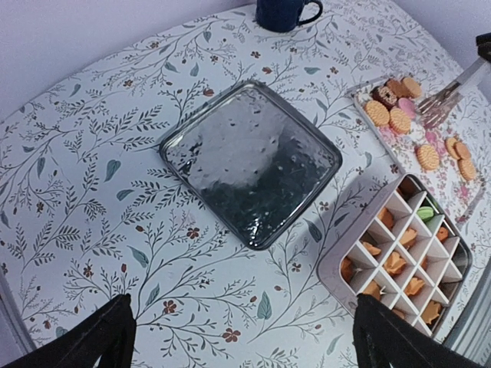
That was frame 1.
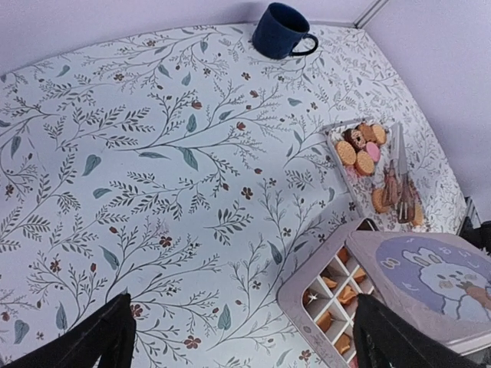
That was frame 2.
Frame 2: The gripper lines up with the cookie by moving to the right.
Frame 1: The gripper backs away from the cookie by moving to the left.
